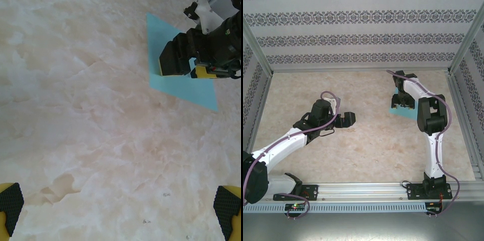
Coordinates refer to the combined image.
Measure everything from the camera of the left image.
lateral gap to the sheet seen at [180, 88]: Right by 12.8 cm
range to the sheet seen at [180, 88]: 40.7 cm
